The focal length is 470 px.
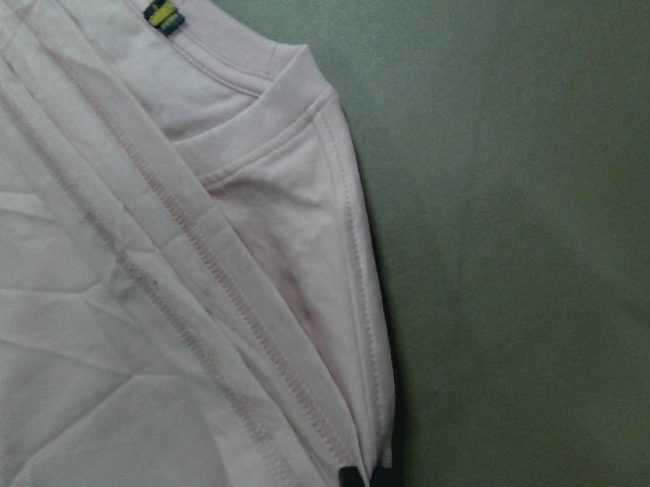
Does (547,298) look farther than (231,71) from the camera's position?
No

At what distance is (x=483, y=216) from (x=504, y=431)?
0.245 feet

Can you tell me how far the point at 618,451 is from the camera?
154mm

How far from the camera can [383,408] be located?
0.160 metres

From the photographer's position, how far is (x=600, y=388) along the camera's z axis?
0.156m

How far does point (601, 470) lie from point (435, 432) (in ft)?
0.179

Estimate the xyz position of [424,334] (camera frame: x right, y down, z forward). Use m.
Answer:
(0.035, 0.033, 0.168)

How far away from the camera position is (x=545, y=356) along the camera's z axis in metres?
0.160

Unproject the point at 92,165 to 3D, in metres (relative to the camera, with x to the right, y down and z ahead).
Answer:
(-0.097, -0.032, 0.195)

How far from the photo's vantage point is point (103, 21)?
19.8cm

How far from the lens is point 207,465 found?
18.0 cm

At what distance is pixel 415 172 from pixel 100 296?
5.32 inches

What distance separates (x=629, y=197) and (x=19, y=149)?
0.789 feet

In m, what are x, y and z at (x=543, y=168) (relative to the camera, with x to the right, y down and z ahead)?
(0.076, -0.026, 0.164)

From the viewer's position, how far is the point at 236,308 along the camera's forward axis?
180 mm

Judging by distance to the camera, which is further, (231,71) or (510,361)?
(231,71)

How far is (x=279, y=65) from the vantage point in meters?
0.184

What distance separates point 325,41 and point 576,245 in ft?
0.388

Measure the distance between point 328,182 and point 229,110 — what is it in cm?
5.0

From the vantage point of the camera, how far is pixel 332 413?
0.540 ft

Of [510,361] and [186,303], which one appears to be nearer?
[510,361]
